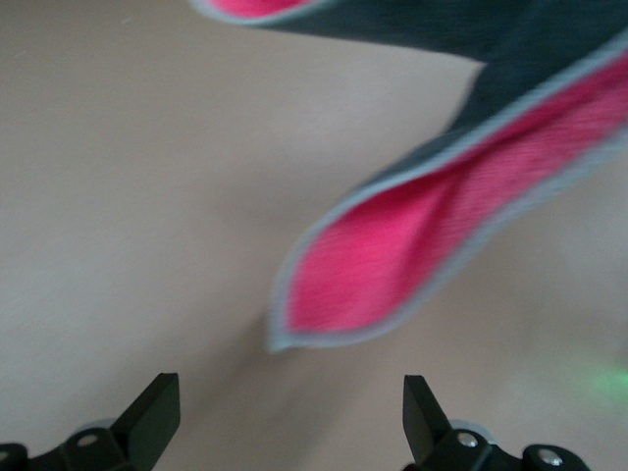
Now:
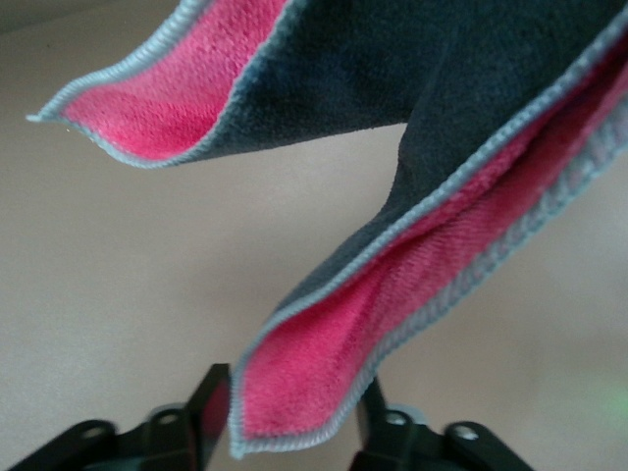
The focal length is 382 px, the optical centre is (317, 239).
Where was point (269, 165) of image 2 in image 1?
[317, 92]
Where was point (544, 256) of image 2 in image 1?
[558, 231]
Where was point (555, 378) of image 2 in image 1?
[549, 342]
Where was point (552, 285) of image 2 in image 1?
[562, 259]
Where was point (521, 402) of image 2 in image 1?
[515, 358]
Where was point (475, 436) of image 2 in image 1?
on the gripper
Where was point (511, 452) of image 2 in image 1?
on the gripper
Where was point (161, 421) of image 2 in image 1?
on the gripper
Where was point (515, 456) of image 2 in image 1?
on the gripper
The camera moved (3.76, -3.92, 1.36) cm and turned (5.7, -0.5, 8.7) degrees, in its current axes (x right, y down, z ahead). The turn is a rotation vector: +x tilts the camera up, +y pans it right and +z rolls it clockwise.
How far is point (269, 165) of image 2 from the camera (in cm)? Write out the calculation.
Match in image 1: (317, 92)
Lens distortion: small
With the camera's turn undone = (317, 92) rotated by (-5.7, 0.5, -8.7) degrees = (302, 135)
Parallax in x = 302 - 269 = 33 px
Pixels from centre = 302 - 317 = -15 px
Depth = (focal length × move right - pixels from centre × move ahead) / parallax = (382 × 3.76 - (-15) × 1.36) / 33 = (1436.32 - (-20.4)) / 33 = 1456.72 / 33 = 44.1 cm
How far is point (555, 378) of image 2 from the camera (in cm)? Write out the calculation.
Match in image 1: (549, 342)
Lens distortion: small
With the camera's turn undone = (549, 342) rotated by (-5.7, 0.5, -8.7) degrees = (576, 346)
Parallax in y = 346 - 378 = -32 px
Pixels from centre = 346 - 239 = 107 px
Depth = (focal length × move down - pixels from centre × move ahead) / parallax = (382 × (-3.92) - 107 × 1.36) / (-32) = (-1497.44 - 145.52) / (-32) = -1642.96 / (-32) = 51.3 cm
